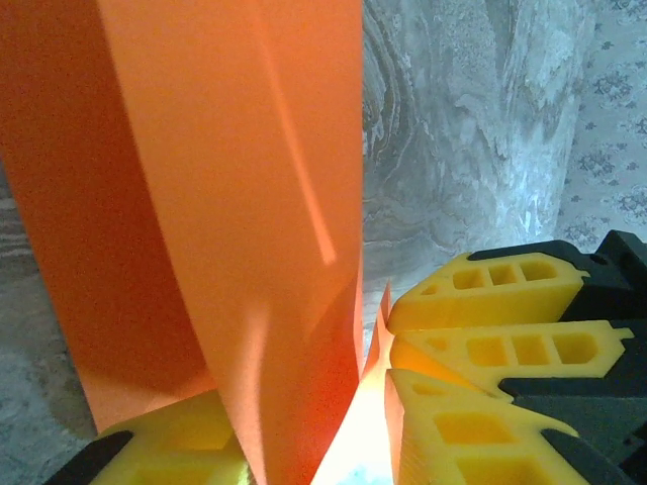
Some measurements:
Q: Which object has the greater depth, point (433,258) or point (55,171)?
A: point (433,258)
Q: Which object has the greater depth, point (614,454) or point (433,437)?
A: point (614,454)
Q: Which object has the greater depth, point (354,469) or point (60,376)?
A: point (354,469)
Q: If you measured straight from point (433,437) to point (59,227) with a ruler, what would you get, in millimetres? Digits only.
A: 71
Q: Work out how far point (59,227) is from the camera's viewpoint. I need it in millimetres. Digits only.
A: 67
